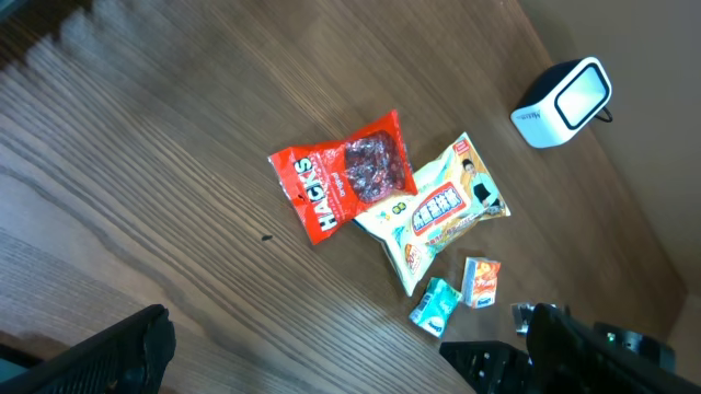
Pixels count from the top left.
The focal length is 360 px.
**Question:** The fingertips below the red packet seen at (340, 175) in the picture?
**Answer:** Yep.

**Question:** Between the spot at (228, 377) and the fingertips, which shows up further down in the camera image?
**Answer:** The spot at (228, 377) is further down in the camera image.

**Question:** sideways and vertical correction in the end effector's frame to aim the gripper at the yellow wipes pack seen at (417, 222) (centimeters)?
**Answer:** Move the gripper 9 cm to the right and 16 cm down.

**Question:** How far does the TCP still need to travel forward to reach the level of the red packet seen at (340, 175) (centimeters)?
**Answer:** Looks like 31 cm.

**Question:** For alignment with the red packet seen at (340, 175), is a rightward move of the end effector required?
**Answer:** Nope

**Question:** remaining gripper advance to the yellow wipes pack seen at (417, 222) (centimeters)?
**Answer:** The yellow wipes pack seen at (417, 222): 34 cm.

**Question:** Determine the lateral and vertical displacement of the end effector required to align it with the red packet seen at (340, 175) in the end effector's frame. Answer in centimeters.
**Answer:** The sideways and vertical offset from the gripper's axis to the red packet seen at (340, 175) is 1 cm to the left and 9 cm down.

